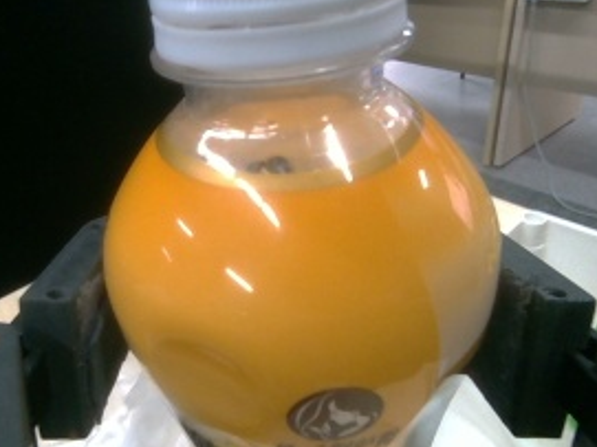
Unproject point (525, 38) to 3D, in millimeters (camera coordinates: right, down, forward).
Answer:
(690, -570, 1542)

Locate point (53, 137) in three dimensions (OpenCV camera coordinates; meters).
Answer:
(-0.611, -0.214, 1.125)

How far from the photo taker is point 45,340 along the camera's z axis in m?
0.065

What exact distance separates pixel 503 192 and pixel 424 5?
2.295 feet

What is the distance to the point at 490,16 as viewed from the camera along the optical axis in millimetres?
1567

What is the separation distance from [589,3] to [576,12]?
0.119 feet

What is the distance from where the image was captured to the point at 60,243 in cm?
125.2

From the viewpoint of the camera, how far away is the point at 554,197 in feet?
5.363

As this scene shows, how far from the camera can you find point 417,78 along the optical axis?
258.7 centimetres

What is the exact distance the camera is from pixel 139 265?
6.4cm

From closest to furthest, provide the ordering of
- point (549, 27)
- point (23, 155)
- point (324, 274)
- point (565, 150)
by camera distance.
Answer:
point (324, 274), point (23, 155), point (549, 27), point (565, 150)

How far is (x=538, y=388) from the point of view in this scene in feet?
0.257

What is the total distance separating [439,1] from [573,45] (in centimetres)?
43.8

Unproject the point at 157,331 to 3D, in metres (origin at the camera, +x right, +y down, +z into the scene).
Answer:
(-0.019, 0.014, 0.062)

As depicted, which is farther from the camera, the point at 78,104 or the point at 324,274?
the point at 78,104

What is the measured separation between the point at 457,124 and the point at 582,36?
704mm

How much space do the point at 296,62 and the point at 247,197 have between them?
0.056 ft

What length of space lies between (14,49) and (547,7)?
1447 millimetres

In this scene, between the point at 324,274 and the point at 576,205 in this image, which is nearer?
the point at 324,274

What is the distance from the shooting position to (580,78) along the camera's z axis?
1497 millimetres

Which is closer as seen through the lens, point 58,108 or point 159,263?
point 159,263

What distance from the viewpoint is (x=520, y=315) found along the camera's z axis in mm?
78

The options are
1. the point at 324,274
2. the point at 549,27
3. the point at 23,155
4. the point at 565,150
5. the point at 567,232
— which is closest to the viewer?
the point at 324,274
